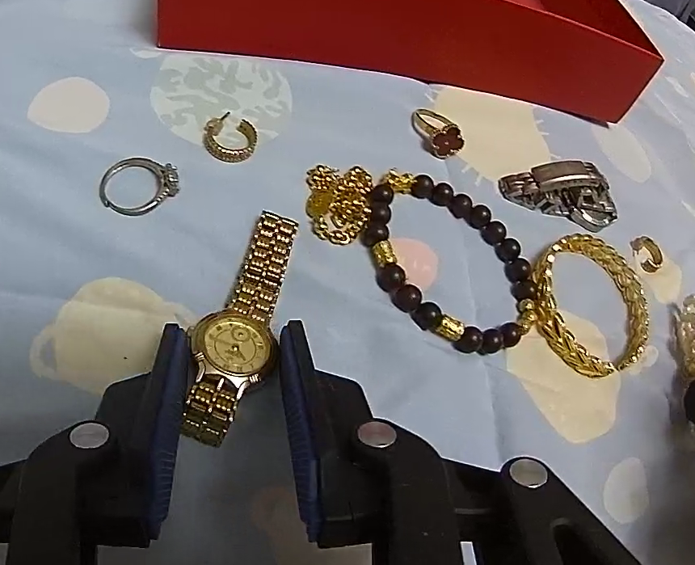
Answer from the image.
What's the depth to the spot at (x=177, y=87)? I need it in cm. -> 16.2 cm
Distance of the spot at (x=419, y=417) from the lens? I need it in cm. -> 13.6 cm
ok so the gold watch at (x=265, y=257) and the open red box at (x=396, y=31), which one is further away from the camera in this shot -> the open red box
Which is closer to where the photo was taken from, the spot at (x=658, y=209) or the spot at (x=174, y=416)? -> the spot at (x=174, y=416)
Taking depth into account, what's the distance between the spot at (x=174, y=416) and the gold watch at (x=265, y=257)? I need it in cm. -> 6.1 cm
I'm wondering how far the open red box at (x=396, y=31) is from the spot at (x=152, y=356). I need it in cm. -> 14.8 cm
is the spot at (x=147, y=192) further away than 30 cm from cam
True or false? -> false
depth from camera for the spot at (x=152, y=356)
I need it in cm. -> 12.0 cm
